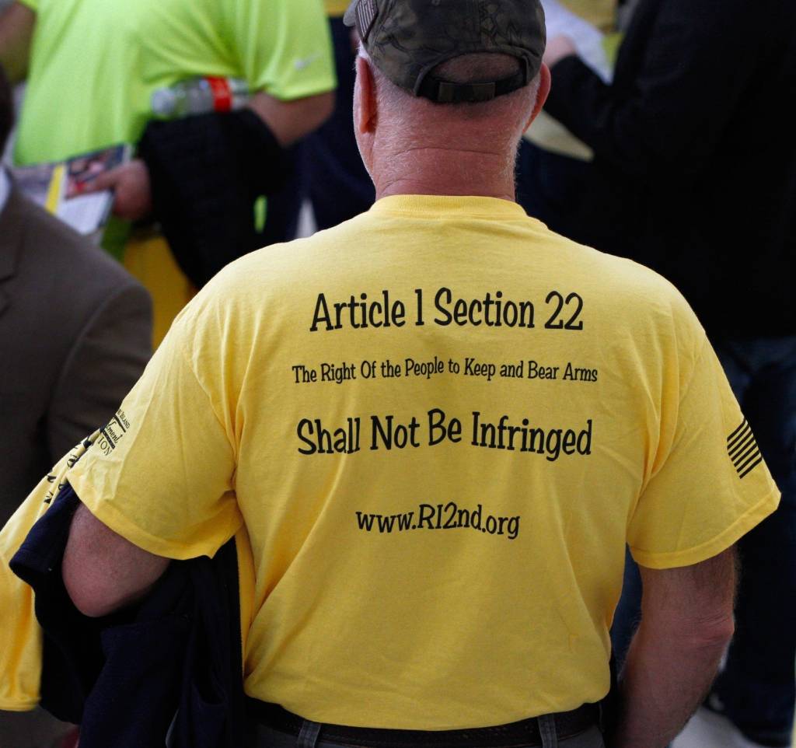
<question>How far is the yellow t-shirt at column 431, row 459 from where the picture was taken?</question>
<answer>The depth is 1.826 m.</answer>
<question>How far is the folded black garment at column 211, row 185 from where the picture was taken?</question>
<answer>The depth is 2.897 m.</answer>
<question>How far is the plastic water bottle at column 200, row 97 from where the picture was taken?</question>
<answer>The depth is 2.943 m.</answer>
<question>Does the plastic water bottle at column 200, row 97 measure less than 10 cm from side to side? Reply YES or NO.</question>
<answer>YES</answer>
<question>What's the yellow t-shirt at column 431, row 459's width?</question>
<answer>It's about 0.751 m across.</answer>
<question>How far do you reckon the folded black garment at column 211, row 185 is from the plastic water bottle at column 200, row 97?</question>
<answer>Best guess: 0.168 m.</answer>
